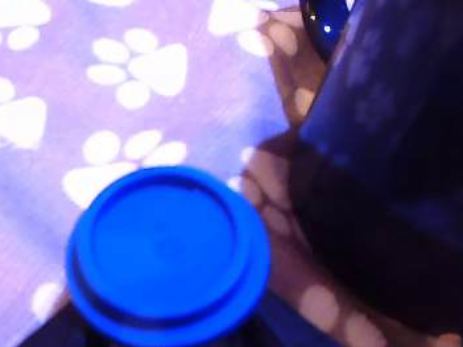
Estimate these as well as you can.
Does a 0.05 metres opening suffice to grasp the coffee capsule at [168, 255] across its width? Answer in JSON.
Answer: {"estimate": true}
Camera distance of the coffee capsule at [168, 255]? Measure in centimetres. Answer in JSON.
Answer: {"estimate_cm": 9.6}
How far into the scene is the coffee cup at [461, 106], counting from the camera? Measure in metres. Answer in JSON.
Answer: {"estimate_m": 0.098}
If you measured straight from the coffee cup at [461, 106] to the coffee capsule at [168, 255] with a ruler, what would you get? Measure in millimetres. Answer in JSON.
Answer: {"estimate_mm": 54}
